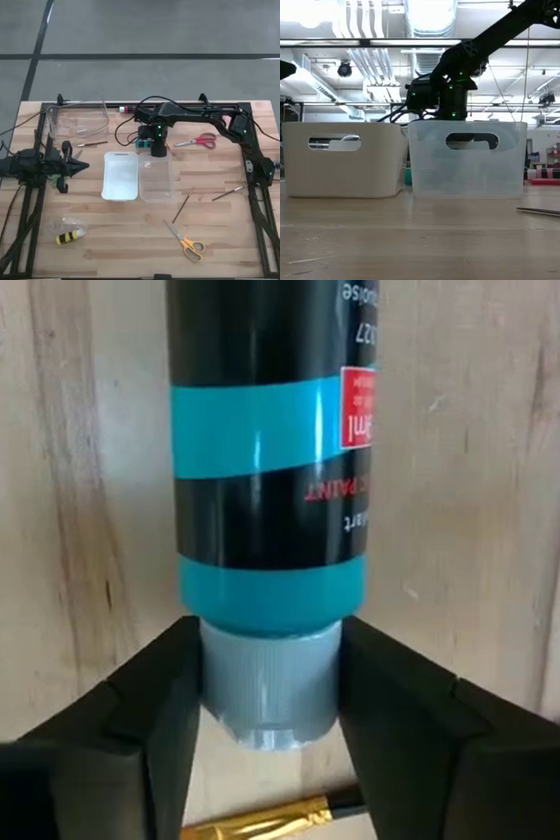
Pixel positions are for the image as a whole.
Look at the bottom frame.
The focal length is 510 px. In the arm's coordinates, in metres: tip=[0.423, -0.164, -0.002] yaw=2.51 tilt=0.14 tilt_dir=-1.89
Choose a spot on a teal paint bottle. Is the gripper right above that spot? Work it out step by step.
Teal paint bottle: pixel (268, 451)
Where the gripper would land: (275, 646)
Offset right in the picture: about -0.003 m
Offset up in the picture: about 0.041 m
Picture right, in the arm's axes = (cos(yaw), sin(yaw)) = (cos(2.51), sin(2.51)) = (-0.807, 0.590)
Picture up, in the arm's axes = (-sin(yaw), cos(yaw)) = (-0.590, -0.807)
Move = offset right * picture right + offset up * picture up = -0.003 * (-0.807, 0.590) + 0.041 * (-0.590, -0.807) = (-0.022, -0.035) m
Goal = tip + move = (0.423, -0.164) + (-0.022, -0.035) = (0.401, -0.199) m
Length of the move = sqrt((-0.022)^2 + (-0.035)^2) = 0.041 m
Lined up (within 0.02 m)? 0.041 >= 0.02, so no
